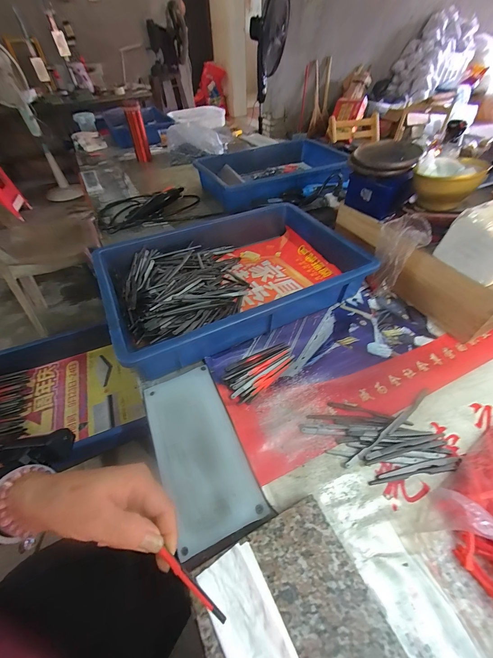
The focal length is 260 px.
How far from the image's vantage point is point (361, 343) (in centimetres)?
41.7

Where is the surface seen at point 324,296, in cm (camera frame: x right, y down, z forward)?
(13.0, -5.3, 43.9)

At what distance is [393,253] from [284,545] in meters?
0.419

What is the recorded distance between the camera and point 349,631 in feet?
0.673

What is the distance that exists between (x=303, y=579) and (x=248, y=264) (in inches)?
19.32

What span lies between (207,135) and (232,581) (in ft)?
4.094

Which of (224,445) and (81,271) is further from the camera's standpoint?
(81,271)

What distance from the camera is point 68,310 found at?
151.1 centimetres

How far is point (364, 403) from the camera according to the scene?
358 mm

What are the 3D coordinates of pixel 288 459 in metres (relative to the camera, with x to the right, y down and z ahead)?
(0.049, 0.152, 0.309)

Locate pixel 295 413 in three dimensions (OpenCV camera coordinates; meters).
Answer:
(0.065, 0.110, 0.348)

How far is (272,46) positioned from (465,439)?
2.760 meters

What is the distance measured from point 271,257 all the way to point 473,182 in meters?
0.343

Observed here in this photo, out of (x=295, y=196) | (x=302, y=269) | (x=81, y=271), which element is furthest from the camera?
(x=81, y=271)

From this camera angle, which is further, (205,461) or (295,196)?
(295,196)

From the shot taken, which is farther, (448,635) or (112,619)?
(112,619)

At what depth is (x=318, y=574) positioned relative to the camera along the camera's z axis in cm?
22.7

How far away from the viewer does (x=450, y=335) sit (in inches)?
16.94

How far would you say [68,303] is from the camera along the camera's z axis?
153.5 centimetres

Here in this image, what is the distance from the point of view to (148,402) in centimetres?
35.3

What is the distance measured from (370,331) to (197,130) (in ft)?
3.515

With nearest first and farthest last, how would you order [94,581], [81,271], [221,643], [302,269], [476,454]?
[221,643] < [476,454] < [94,581] < [302,269] < [81,271]

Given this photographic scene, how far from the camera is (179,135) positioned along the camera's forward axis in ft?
3.824
